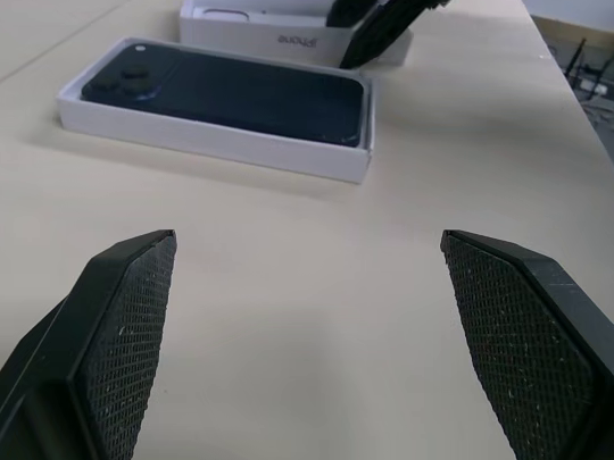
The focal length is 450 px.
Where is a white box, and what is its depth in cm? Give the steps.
Pixel: (239, 145)
Endpoints: (76, 77), (373, 131)
Span in pixels = √((373 - 76)² + (131 - 77)²) = 302 px
Physical span ≈ 17.1 cm
Distance = focal length · physical span / span in pixels = 450 · 17.1 / 302 = 25.5 cm
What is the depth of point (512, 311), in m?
0.075
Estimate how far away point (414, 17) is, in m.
0.311
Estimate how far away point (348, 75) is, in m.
0.298
